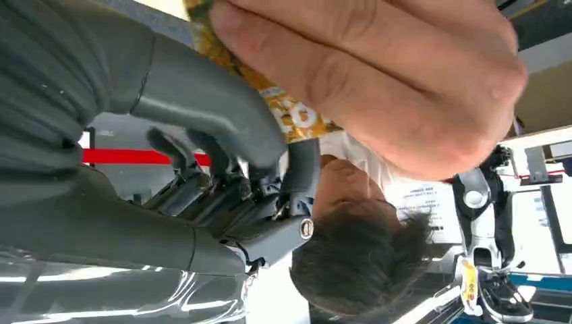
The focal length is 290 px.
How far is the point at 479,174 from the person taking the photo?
1337 millimetres

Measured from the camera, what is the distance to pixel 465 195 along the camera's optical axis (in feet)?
4.47

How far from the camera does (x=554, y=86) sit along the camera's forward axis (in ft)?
6.21

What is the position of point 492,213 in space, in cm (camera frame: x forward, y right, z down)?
(133.7, 95.4, 22.9)

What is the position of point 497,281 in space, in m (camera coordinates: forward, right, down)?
(1.483, 1.084, 0.601)

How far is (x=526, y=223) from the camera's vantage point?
4.77m

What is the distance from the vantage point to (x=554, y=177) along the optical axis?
3853 millimetres

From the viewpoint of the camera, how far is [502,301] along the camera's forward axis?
149.8cm

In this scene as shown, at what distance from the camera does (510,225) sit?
1.39m

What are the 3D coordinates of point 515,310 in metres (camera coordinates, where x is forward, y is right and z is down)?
(1.441, 1.143, 0.728)

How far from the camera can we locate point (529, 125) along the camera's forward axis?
72.52 inches

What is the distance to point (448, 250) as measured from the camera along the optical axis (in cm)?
552.2
